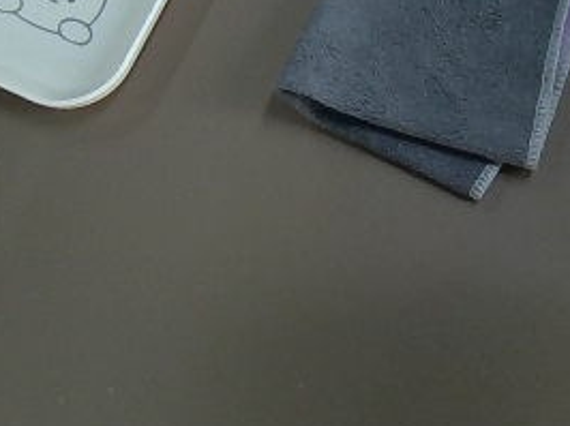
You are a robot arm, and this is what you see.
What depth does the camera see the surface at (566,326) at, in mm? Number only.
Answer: 435
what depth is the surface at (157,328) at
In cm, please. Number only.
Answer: 47
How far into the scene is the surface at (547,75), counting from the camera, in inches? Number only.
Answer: 18
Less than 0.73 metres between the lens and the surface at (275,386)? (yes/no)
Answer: Yes
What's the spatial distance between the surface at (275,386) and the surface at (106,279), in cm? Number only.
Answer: 10
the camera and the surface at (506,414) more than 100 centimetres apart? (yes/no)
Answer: No
